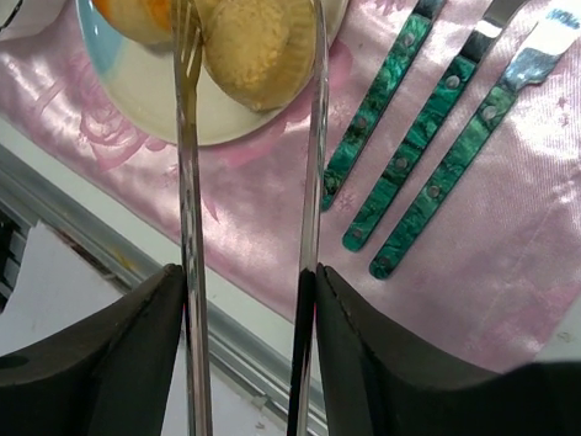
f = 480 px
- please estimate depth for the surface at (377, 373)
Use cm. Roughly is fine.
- Approx. 7 cm
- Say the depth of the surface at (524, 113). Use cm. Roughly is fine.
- Approx. 23 cm
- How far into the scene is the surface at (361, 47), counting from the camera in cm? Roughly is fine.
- Approx. 26 cm
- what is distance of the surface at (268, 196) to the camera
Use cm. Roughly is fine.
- Approx. 30 cm
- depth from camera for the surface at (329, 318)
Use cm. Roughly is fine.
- Approx. 12 cm
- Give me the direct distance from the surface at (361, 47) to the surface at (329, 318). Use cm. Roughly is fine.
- Approx. 19 cm
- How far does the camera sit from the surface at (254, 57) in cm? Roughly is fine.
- Approx. 24 cm
